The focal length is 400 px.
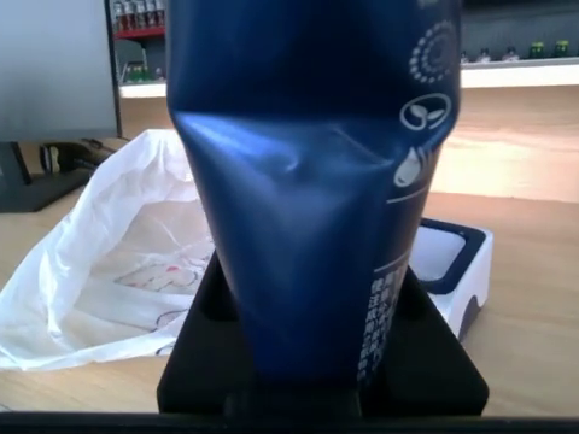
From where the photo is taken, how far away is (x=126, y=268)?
414 millimetres

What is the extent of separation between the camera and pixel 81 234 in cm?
37.8

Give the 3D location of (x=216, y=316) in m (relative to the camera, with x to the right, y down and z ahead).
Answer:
(-0.015, 0.021, 0.081)

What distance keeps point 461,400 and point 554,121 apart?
0.534m

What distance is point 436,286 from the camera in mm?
245

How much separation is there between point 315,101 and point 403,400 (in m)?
0.050

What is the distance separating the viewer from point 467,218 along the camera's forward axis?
489 millimetres

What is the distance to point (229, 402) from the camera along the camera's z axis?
0.063m

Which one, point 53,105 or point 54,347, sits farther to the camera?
point 53,105

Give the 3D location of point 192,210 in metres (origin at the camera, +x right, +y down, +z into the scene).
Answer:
(-0.126, -0.009, 0.510)

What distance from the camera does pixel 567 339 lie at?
28.6 centimetres

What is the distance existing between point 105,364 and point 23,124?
21.76 inches

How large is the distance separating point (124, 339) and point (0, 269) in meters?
0.263

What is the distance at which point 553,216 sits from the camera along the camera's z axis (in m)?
0.478

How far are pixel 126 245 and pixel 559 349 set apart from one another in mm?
413

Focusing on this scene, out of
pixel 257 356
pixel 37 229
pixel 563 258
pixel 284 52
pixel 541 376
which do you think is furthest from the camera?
pixel 37 229

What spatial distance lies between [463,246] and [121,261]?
1.110ft

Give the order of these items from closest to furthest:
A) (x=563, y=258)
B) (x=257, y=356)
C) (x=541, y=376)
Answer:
(x=257, y=356), (x=541, y=376), (x=563, y=258)

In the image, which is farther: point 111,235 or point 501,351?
point 111,235

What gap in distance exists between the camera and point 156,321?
306 millimetres

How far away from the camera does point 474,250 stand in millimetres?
279

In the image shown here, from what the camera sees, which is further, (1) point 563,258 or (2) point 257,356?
(1) point 563,258

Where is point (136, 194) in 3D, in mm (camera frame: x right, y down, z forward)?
(-187, -27, 478)
